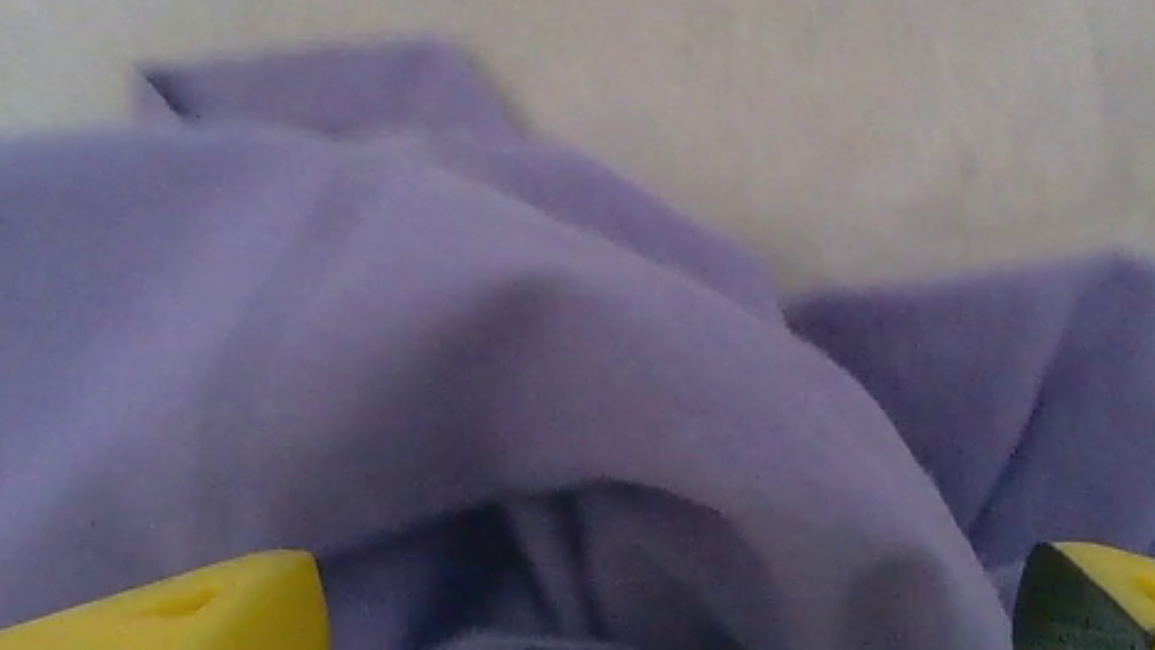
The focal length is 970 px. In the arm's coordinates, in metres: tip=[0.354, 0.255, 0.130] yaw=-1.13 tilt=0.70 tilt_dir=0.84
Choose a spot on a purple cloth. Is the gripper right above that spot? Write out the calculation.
Purple cloth: at (653, 575)
Where the gripper would land: (745, 556)
Error right in the image ≈ -0.016 m
Error up in the image ≈ -0.004 m
Image right, in the arm's axes = (cos(yaw), sin(yaw)) = (cos(-1.13), sin(-1.13)) = (0.427, -0.904)
Image up, in the arm's axes = (-sin(yaw), cos(yaw)) = (0.904, 0.427)
Move = error right × image right + error up × image up = -0.016 × (0.427, -0.904) + (-0.004) × (0.904, 0.427) = (-0.010, 0.013) m
Target = tip + move = (0.354, 0.255) + (-0.010, 0.013) = (0.344, 0.268) m
Length of the move = √((-0.010)² + 0.013²) = 0.016 m
Lined up (within 0.02 m)? 0.016 < 0.02, so yes
